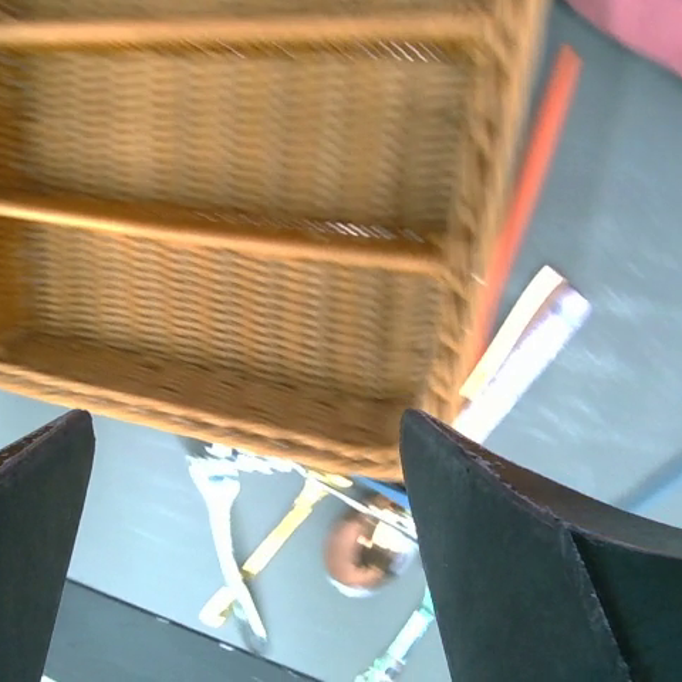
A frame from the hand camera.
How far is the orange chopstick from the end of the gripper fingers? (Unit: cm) Distance from the fingertips to the orange chopstick: 21.2 centimeters.
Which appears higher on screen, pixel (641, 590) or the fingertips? The fingertips are higher in the photo.
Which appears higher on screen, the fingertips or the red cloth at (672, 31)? In the photo, the red cloth at (672, 31) appears higher than the fingertips.
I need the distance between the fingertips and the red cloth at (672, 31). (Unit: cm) Distance from the claw tips to the red cloth is estimated at 21.7 centimeters.
